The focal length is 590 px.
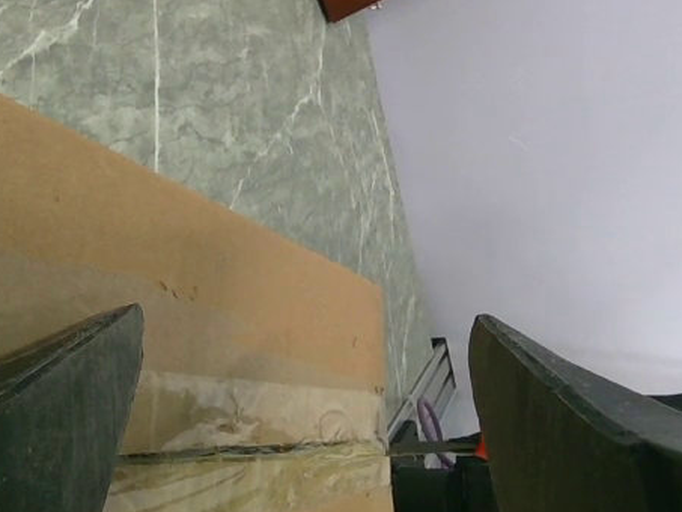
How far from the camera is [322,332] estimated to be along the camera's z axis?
0.25 meters

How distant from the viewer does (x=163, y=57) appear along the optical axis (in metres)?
0.34

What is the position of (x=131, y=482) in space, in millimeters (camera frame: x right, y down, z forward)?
(-54, 58, 150)

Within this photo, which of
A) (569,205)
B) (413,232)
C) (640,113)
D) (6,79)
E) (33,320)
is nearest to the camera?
(33,320)

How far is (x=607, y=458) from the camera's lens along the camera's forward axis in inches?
2.97

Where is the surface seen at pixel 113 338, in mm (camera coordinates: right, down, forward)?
(-50, 18, 129)

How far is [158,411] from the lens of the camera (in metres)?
0.16

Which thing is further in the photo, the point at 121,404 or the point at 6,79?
the point at 6,79

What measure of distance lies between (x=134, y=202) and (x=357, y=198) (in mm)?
435

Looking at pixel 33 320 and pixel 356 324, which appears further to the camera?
pixel 356 324

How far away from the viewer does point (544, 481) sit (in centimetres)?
9.7

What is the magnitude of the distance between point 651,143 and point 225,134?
0.49 metres

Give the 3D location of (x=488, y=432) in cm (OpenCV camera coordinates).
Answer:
(3.2, 3.8, 12.9)

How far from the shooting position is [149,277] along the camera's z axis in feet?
0.54

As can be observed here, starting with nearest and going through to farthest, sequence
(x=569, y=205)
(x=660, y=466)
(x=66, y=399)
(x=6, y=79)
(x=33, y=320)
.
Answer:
(x=660, y=466) < (x=66, y=399) < (x=33, y=320) < (x=6, y=79) < (x=569, y=205)

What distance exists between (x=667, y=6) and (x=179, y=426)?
2.168 feet

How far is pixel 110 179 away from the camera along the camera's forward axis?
0.15 m

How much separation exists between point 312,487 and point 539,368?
0.15 m

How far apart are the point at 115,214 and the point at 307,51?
41.5 centimetres

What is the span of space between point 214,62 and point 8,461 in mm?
345

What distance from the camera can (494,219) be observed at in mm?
725

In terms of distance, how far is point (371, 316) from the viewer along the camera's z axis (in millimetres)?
304

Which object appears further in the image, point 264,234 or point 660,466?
point 264,234
